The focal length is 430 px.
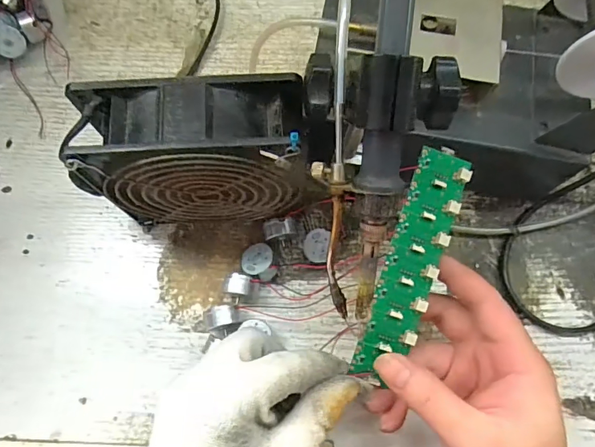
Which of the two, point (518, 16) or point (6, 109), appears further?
point (6, 109)

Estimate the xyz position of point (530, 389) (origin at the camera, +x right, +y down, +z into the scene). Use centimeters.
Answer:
(11.6, 8.2, 21.4)

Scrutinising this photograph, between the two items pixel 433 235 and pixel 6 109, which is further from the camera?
pixel 6 109

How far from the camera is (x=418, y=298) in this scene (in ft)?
0.807

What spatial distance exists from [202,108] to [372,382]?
17.4cm

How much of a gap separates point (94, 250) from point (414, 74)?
249 millimetres

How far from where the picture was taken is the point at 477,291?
240 millimetres

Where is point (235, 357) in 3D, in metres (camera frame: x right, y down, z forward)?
(-0.033, 0.072, 0.231)

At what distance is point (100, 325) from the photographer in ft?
0.977

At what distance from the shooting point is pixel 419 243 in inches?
9.79

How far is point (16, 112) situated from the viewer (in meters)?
0.343

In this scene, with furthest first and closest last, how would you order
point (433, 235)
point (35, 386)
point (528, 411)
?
point (35, 386)
point (433, 235)
point (528, 411)

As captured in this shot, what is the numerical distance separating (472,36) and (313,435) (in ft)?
0.784

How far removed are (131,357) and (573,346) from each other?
30.2 centimetres

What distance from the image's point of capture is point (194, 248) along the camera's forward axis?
1.029 feet

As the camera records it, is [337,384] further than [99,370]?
No

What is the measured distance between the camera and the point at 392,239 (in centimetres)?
24.8

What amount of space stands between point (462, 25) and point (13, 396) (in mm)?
366

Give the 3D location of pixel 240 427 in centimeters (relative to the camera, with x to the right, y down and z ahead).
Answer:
(-2.6, 9.4, 19.8)

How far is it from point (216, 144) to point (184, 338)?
5.88 inches

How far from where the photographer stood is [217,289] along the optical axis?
306mm

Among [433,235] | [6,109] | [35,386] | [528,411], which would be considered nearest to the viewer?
[528,411]

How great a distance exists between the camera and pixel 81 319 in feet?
0.981
